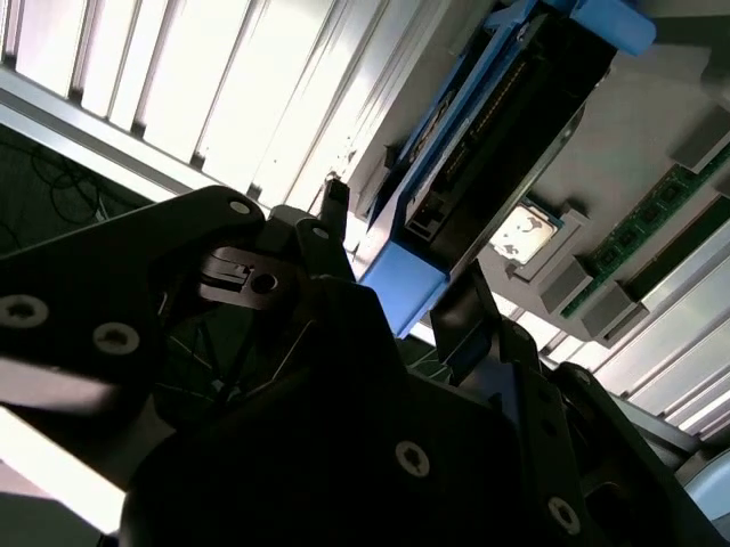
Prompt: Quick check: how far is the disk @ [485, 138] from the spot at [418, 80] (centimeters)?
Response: 14.1 cm.

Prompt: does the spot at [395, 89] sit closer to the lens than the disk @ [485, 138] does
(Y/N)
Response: N.

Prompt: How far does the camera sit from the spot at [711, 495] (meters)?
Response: 0.348 m.

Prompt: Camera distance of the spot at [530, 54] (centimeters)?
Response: 11.7 cm.

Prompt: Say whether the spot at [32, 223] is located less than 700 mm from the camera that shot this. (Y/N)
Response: N.

